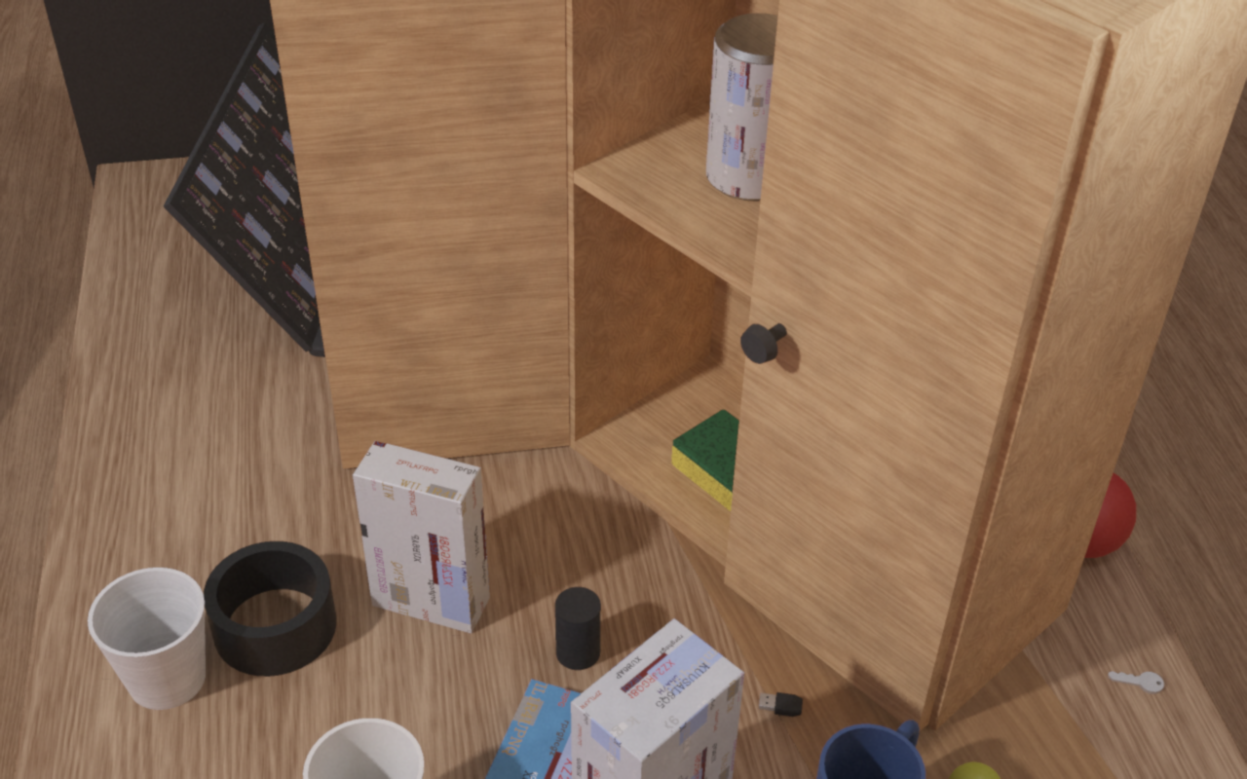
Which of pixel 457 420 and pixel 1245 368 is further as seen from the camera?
pixel 1245 368

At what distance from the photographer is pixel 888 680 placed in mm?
1138

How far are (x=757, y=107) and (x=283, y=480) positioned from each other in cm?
54.1

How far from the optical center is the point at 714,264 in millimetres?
1081

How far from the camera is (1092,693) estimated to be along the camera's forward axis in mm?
1179

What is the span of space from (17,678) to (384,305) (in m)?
1.393

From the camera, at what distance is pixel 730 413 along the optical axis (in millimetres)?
1340

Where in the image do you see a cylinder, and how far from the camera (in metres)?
(578, 628), 1.151 metres

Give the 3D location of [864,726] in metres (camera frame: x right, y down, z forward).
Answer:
(0.163, 0.229, 1.040)

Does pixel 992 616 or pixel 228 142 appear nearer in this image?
pixel 992 616

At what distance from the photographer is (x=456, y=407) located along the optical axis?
4.288 ft

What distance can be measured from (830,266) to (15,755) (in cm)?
170.4

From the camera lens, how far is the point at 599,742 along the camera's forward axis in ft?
3.159

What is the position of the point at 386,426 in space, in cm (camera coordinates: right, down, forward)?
(-20.2, 3.2, 130.9)

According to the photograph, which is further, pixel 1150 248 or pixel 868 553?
pixel 868 553

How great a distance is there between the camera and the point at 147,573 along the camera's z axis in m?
1.147

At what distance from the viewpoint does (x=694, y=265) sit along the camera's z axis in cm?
134.1

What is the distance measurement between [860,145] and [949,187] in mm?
64
